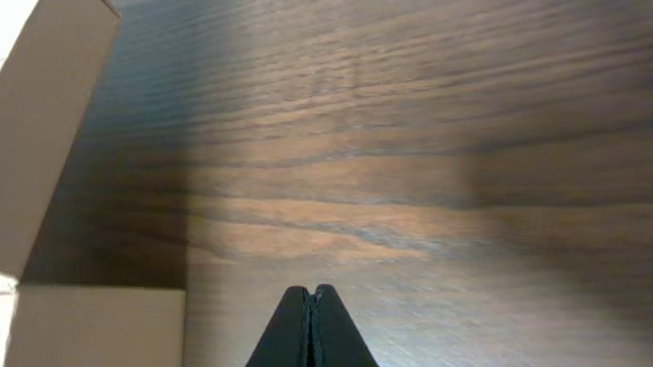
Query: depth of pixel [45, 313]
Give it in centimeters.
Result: about 17.4 cm
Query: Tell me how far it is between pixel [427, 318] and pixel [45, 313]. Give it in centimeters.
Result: about 16.2 cm
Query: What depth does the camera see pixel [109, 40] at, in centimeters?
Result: about 19.8 cm
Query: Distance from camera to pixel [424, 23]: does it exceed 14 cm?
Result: yes
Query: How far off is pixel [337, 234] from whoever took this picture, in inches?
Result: about 8.4 in
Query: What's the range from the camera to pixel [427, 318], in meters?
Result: about 0.191 m
